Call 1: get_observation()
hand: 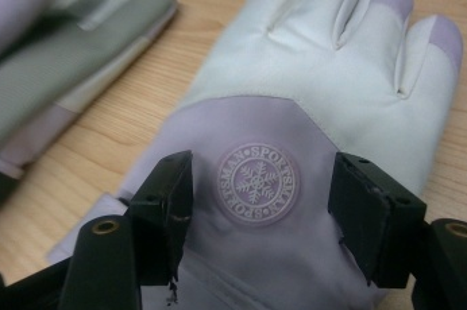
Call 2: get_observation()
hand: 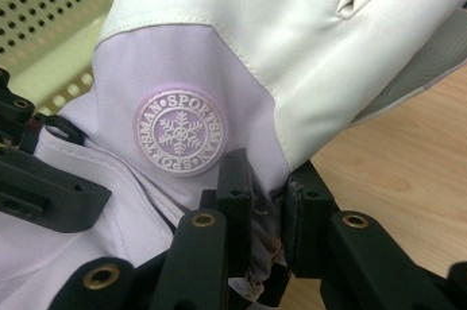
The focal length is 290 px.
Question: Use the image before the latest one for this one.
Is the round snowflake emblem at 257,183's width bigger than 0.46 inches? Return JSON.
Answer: {"result": true}

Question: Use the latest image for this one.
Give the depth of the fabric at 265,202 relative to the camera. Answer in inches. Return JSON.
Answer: {"result_in": 3.7}

